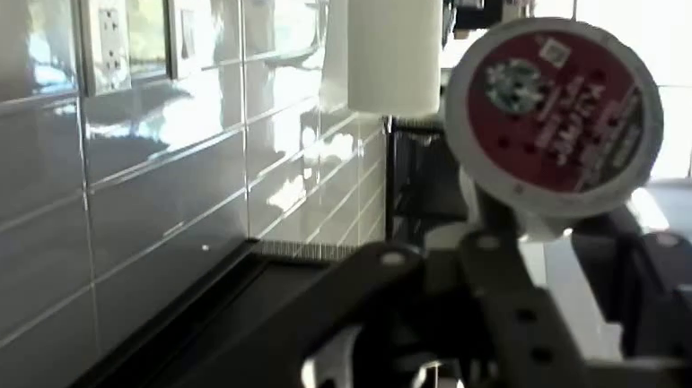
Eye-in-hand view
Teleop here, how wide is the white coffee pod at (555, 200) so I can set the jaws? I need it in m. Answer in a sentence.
For the white coffee pod at (555, 200), the width is 0.045 m.
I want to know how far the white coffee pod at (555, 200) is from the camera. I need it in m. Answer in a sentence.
The z-distance from the camera to the white coffee pod at (555, 200) is 0.134 m.
